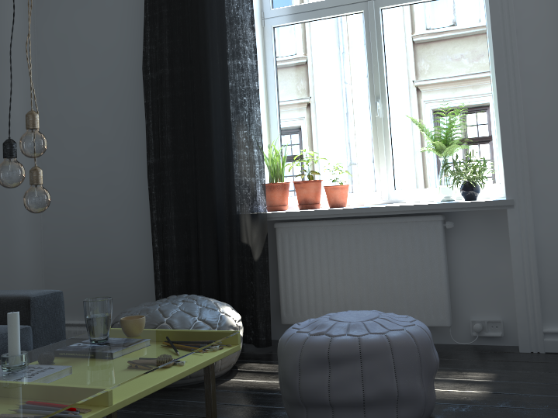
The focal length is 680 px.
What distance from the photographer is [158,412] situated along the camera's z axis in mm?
2948

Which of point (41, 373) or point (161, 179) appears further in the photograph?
point (41, 373)

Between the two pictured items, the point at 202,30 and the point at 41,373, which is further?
the point at 41,373

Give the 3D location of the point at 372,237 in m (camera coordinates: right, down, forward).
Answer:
(0.53, 0.16, 3.84)

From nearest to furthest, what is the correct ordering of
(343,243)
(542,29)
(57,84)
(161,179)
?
1. (542,29)
2. (343,243)
3. (161,179)
4. (57,84)

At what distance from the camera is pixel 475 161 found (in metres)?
4.03

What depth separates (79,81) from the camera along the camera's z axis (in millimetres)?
4650

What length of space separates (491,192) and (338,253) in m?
0.98

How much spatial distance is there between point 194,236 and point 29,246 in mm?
1310

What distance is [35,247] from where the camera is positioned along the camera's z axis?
4.77 m

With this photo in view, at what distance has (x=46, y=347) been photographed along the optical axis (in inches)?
381

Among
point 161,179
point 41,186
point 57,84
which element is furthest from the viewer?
point 57,84

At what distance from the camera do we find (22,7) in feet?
15.4

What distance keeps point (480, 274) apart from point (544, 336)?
0.44 meters

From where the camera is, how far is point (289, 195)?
4.56 meters

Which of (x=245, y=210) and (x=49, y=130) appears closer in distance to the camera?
(x=245, y=210)

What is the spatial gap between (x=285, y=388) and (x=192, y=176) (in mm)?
1867

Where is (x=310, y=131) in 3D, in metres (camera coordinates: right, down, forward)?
(0.20, -0.51, 4.47)

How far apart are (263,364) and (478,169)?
1.54 m

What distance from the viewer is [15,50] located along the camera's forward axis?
4634 mm

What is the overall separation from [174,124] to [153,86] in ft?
0.97

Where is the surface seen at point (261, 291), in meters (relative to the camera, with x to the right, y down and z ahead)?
(-0.09, 0.46, 3.94)

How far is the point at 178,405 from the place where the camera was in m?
3.02
